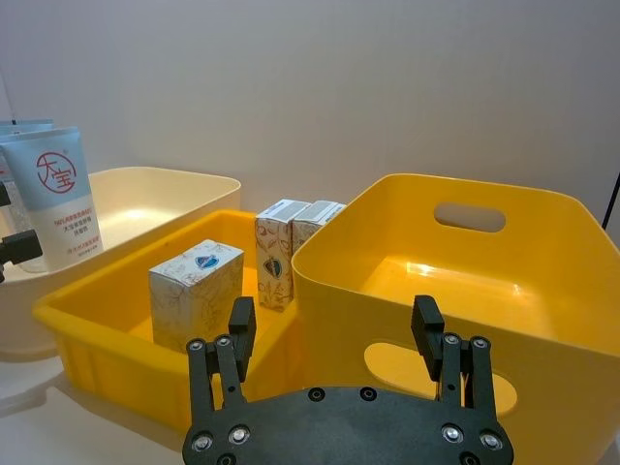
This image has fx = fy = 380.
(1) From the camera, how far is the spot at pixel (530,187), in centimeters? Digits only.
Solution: 43.1
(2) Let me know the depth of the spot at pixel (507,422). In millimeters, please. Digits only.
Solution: 199
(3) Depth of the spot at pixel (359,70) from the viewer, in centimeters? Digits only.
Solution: 46.0
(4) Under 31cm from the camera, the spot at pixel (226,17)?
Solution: no
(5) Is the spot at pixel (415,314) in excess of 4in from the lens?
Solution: yes
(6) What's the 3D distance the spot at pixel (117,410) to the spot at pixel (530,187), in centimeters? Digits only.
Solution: 45.8
